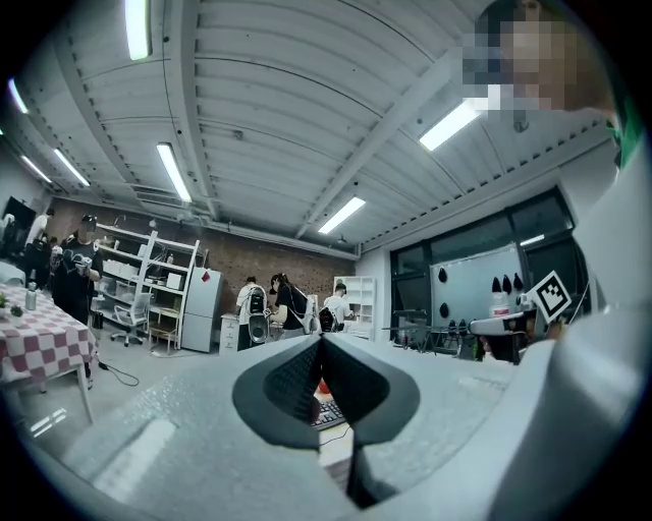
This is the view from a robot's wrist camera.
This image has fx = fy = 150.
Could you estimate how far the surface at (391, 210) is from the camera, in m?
2.67

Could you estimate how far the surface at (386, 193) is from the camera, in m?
2.28

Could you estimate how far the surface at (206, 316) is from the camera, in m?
2.27

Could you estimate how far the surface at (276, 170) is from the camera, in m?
2.00

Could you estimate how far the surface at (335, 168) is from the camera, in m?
1.92

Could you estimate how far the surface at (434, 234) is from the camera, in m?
2.77

